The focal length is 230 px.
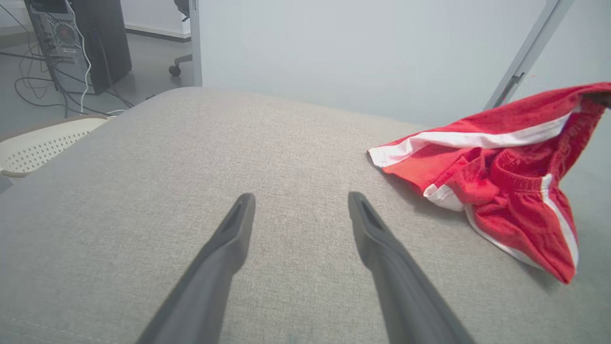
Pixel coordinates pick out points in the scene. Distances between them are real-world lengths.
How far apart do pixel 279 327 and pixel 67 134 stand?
3.182 ft

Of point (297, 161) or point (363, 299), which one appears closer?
point (363, 299)

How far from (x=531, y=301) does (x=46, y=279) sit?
41.3 cm

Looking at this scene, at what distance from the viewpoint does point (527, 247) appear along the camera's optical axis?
0.226m

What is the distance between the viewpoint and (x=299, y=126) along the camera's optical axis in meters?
0.385

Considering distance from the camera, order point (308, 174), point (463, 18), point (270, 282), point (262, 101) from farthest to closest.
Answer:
point (463, 18) → point (262, 101) → point (308, 174) → point (270, 282)

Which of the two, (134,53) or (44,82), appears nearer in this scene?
(44,82)

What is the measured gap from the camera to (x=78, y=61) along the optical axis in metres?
1.042

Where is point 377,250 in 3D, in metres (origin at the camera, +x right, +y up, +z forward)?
(0.023, -0.027, 0.075)

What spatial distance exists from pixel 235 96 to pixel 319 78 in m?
0.377

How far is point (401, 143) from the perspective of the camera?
1.049 ft

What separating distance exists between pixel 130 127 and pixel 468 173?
1.395 feet

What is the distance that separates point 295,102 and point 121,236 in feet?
1.212

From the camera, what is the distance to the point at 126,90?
50.96 inches

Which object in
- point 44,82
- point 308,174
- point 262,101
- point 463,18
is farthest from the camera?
point 44,82

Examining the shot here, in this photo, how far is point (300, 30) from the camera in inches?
26.41

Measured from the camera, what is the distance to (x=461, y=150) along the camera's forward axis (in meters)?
0.274

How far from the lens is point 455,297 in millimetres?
202

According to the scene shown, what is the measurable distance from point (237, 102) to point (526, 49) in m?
0.827

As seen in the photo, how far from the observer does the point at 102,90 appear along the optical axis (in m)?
1.191

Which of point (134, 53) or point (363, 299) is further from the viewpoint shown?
point (134, 53)

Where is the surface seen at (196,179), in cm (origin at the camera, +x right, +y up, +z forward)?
(-11.5, -1.5, 25.3)

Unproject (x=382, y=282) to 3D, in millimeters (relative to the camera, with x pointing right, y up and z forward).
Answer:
(23, -35, 70)
